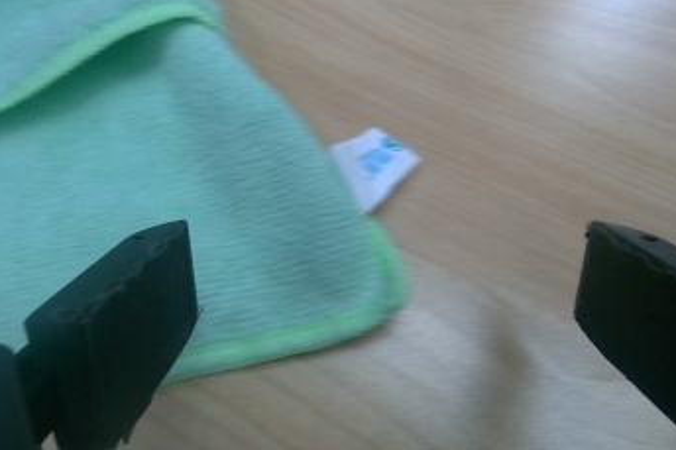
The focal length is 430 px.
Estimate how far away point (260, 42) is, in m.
0.167
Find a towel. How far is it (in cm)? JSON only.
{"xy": [112, 128], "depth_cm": 13.9}
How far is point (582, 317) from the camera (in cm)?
8.8
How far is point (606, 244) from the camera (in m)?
0.080
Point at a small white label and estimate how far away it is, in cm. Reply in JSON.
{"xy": [374, 160], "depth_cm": 14.2}
